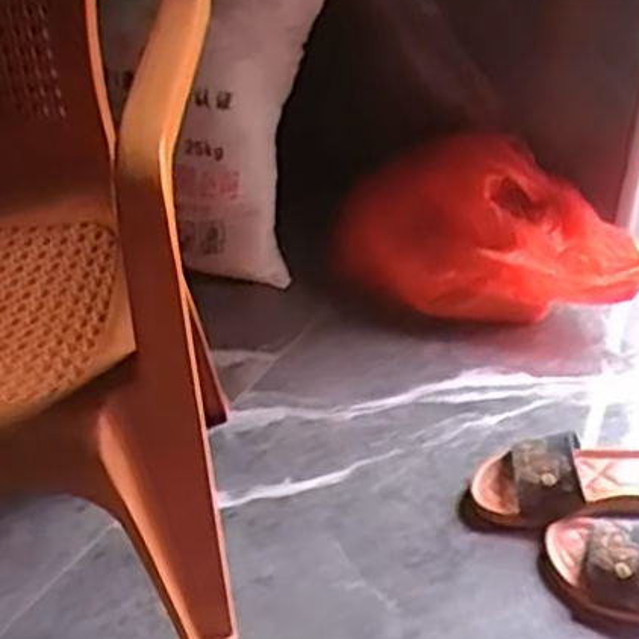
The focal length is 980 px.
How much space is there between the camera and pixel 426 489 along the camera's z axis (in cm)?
99.7

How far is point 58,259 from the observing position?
0.83 meters

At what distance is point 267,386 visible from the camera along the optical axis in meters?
1.13

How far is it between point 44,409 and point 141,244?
0.526ft

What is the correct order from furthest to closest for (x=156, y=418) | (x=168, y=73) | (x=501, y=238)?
(x=501, y=238) → (x=156, y=418) → (x=168, y=73)

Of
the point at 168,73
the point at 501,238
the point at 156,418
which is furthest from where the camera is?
the point at 501,238

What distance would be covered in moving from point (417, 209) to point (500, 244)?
0.10m

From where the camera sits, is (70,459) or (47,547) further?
(47,547)

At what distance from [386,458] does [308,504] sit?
3.87 inches

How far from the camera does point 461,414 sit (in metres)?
1.06

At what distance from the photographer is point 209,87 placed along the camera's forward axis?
3.786 feet

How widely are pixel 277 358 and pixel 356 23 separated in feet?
1.37

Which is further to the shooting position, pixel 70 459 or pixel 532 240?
pixel 532 240

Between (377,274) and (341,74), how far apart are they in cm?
24.6

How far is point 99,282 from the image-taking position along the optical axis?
2.611 ft

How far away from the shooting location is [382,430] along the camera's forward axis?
1057 mm

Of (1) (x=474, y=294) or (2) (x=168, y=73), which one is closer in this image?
(2) (x=168, y=73)

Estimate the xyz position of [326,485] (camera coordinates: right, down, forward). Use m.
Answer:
(0.007, 0.173, 1.022)

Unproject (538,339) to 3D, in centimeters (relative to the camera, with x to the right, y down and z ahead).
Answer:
(25.8, 2.5, 117.1)

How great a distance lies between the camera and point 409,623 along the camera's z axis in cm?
90.1

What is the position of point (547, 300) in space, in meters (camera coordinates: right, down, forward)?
(0.268, -0.022, 1.171)

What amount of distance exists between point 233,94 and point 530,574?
0.61 metres

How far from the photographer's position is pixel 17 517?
1.01m
